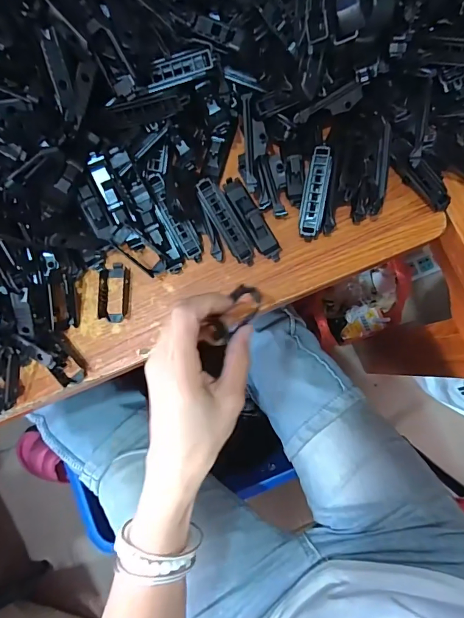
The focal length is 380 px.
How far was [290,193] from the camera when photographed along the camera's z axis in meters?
0.34

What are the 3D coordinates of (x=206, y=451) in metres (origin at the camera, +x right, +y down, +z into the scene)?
(-0.016, 0.092, 0.248)

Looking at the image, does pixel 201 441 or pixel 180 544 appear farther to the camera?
pixel 180 544

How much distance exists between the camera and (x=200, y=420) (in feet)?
0.79

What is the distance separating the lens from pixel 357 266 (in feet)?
1.10

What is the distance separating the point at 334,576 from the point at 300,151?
0.39 m

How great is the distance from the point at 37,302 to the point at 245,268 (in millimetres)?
176

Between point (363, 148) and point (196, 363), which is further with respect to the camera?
point (363, 148)

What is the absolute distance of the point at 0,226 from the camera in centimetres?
29.1

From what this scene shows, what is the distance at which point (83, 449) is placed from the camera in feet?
1.59

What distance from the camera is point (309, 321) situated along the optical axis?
687mm

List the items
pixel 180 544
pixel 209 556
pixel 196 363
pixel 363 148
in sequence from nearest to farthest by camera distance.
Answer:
pixel 196 363, pixel 180 544, pixel 363 148, pixel 209 556

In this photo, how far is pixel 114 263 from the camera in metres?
0.34

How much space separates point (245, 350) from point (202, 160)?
7.27 inches

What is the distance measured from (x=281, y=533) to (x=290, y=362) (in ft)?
0.67

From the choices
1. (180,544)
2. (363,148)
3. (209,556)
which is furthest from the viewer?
(209,556)

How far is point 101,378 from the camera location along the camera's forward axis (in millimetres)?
333

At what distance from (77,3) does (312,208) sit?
0.745 feet

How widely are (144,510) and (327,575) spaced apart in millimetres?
203

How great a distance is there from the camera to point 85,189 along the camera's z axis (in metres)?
0.31

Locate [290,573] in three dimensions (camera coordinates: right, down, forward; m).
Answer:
(0.060, 0.270, 0.389)

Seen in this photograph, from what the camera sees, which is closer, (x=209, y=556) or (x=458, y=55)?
(x=458, y=55)

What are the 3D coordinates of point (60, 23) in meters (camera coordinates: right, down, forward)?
(-0.112, -0.188, 0.257)
